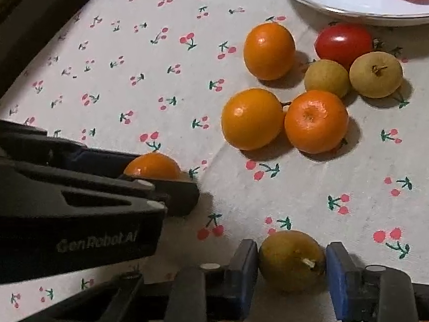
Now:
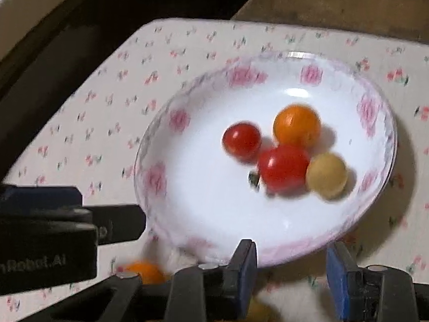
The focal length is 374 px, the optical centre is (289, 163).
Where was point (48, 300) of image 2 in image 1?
[137, 86]
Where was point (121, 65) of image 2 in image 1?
out of view
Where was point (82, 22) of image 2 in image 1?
out of view
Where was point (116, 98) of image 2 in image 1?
out of view
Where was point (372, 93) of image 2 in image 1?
out of view
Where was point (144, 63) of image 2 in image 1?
out of view
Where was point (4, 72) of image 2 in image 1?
out of view
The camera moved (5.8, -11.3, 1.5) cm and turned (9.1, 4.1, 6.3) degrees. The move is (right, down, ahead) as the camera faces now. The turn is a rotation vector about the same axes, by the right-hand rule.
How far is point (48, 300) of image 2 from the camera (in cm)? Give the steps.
Match in image 1: (137, 86)
Lens distortion: too large to triangulate
Depth by eye ~ 23.8 cm
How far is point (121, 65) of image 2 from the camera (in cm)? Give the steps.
Match in image 1: out of view, so can't triangulate
Depth by eye ~ 40.3 cm
